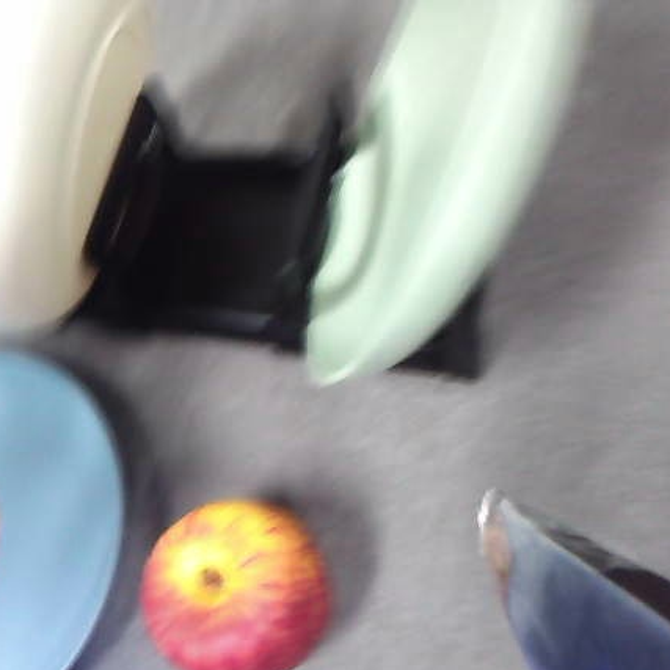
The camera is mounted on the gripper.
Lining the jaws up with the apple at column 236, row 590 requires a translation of 3 mm left and 97 mm down.
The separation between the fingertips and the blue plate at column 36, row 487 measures 267 mm.
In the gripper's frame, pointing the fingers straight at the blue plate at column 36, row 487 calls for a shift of 109 mm left and 119 mm down.
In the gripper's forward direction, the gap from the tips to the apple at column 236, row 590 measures 99 mm.
